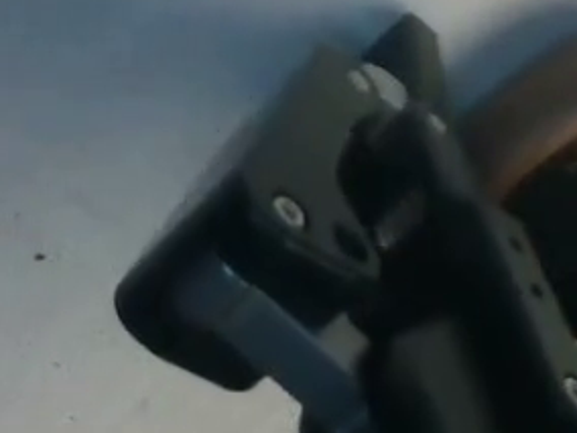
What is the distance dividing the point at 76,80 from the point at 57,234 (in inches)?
1.57

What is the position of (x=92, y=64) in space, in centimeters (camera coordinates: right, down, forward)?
(-3.8, -2.9, 24.4)

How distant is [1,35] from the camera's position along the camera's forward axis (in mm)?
237

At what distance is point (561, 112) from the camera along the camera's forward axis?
246mm

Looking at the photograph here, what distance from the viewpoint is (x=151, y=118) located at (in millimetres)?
255

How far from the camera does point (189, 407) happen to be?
1.032 feet

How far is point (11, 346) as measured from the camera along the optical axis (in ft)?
0.947

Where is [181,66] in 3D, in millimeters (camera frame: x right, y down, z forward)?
(-21, -30, 248)

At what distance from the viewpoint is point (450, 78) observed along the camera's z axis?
0.262m

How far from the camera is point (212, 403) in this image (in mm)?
315

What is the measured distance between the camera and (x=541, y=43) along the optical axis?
0.855 ft

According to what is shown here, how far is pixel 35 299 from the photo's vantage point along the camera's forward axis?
281 millimetres

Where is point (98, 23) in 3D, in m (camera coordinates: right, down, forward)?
(-0.036, -0.036, 0.239)

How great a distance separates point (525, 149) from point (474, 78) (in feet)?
0.078
